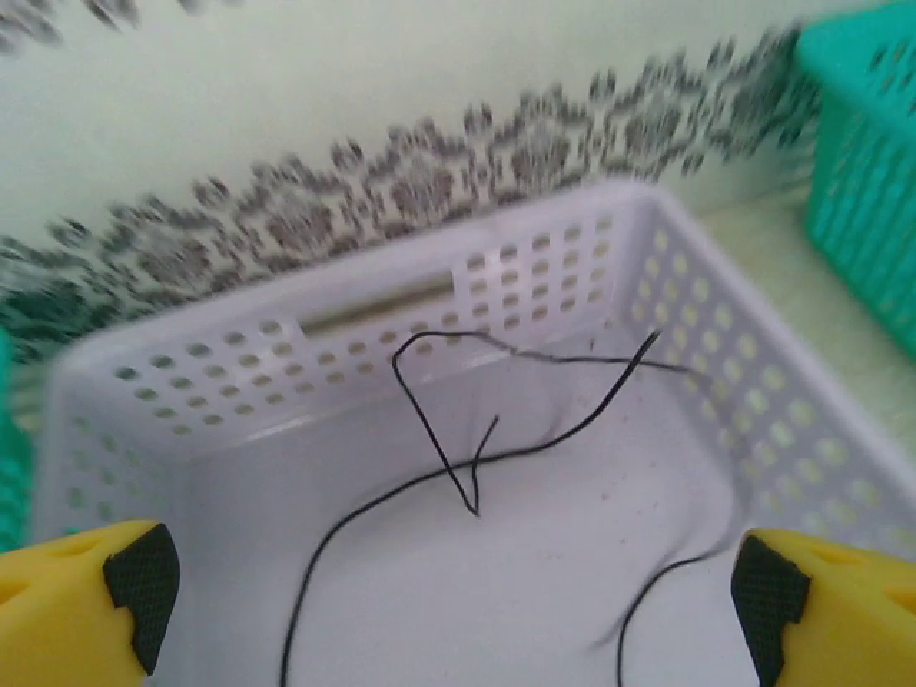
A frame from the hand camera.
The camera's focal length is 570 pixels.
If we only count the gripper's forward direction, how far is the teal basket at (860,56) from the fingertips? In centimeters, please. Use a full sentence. For the fingertips to be even with the teal basket at (860,56), the arm must advance 22.2 centimeters.
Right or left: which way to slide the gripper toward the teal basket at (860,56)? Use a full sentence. Relative to the gripper, the teal basket at (860,56) is on the right.
